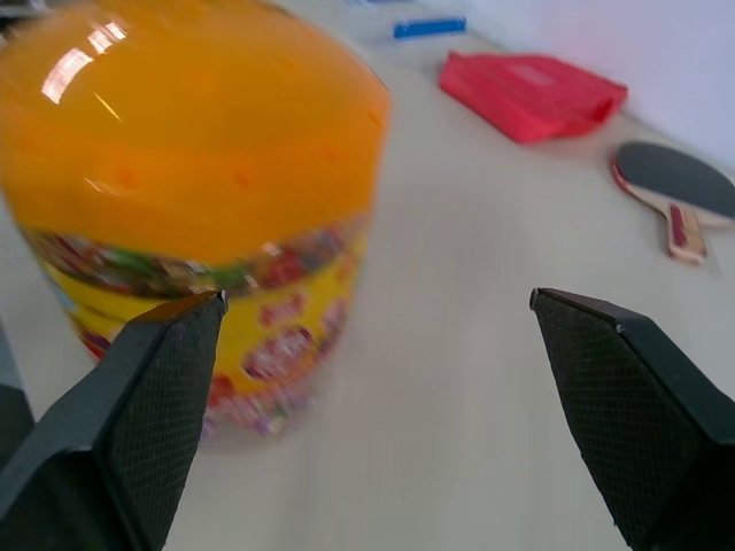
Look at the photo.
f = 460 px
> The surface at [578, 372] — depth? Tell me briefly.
The camera depth at the surface at [578, 372] is 0.083 m.
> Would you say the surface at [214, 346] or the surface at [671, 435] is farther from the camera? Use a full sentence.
Seen from the camera, of the surface at [214, 346] and the surface at [671, 435] the further one is the surface at [214, 346].
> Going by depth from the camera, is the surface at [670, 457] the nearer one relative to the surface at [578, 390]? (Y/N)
Y
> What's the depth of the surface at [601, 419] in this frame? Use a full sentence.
Measured from the camera, the surface at [601, 419] is 0.075 m away.
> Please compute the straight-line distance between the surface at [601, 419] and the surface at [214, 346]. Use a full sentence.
A straight line from the surface at [601, 419] to the surface at [214, 346] would be 0.074 m long.
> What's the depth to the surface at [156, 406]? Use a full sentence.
The range from the camera to the surface at [156, 406] is 0.067 m.
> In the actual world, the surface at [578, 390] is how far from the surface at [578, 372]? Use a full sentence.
Between the surface at [578, 390] and the surface at [578, 372], the distance is 0.003 m.
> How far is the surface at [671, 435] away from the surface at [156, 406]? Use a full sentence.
A string stretched from the surface at [671, 435] to the surface at [156, 406] would measure 0.073 m.
